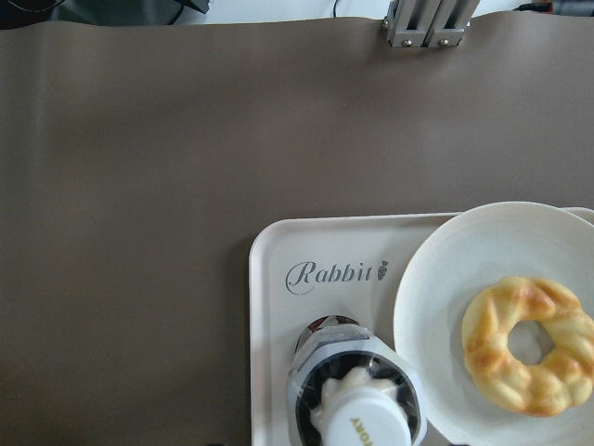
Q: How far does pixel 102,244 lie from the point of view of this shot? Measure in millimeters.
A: 379
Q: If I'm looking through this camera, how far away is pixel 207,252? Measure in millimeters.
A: 374
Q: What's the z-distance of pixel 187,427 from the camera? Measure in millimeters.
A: 350
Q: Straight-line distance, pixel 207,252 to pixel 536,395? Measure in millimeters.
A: 281
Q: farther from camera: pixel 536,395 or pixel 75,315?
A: pixel 75,315
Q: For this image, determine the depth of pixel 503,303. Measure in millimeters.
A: 327
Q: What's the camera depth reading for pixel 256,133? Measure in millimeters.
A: 391
